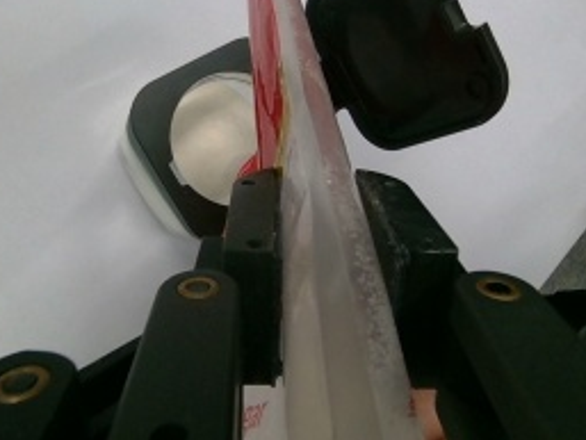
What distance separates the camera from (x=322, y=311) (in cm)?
7.5

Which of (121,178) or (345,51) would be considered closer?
(345,51)

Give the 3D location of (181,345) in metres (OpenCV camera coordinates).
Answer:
(-0.015, 0.016, 0.064)

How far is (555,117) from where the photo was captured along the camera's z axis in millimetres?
380

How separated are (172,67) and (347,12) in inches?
4.95

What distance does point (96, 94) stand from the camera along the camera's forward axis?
0.259m

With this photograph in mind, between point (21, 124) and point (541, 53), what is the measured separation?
0.358 metres

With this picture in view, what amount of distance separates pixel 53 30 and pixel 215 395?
25.7cm

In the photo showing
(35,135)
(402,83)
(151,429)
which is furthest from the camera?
(35,135)

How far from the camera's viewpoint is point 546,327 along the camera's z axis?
0.225 feet

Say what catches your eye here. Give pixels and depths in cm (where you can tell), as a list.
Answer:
- bag (331, 308): 7.4 cm
- container (210, 142)

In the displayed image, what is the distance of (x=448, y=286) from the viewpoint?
8.2cm

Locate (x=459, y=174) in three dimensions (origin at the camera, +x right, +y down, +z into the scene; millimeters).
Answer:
(114, -32, 348)

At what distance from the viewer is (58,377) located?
6.0 cm

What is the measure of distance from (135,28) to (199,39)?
3.6cm

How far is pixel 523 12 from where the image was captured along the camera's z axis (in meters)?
0.369

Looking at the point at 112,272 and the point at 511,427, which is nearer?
the point at 511,427

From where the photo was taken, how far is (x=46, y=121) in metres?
0.250
